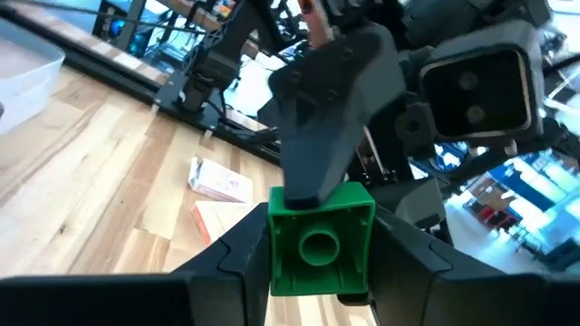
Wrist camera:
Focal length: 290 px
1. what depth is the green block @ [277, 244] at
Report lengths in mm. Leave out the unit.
94
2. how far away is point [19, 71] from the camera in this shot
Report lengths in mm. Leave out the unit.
389
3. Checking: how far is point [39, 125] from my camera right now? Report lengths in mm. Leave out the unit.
371
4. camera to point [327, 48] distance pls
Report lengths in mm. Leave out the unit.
124
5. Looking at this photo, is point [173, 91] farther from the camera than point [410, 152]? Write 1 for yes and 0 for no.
1
